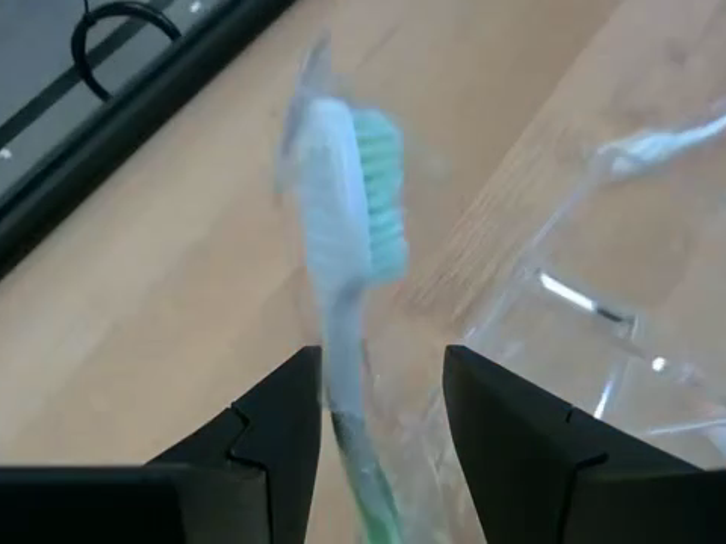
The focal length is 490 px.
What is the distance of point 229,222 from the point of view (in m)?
0.23

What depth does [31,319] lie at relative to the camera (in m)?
0.22

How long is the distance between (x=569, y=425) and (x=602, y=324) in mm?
160

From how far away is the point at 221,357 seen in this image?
0.685ft

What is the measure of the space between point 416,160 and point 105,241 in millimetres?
159

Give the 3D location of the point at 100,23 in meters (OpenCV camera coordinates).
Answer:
(-0.711, -0.673, 1.281)

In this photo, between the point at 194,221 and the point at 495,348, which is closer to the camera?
the point at 495,348

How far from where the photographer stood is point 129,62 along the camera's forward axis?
4.658ft

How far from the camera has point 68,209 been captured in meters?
0.24

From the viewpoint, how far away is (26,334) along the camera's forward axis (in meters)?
0.21

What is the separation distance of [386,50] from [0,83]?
1.66m

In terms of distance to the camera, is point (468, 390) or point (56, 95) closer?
point (468, 390)

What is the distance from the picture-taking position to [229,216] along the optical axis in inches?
9.32

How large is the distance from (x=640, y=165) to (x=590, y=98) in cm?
4.5

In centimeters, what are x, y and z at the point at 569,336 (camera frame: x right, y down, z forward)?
(8.6, 2.7, 21.1)

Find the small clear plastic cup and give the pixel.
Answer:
(634, 333)

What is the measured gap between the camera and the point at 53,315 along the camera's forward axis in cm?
21.8
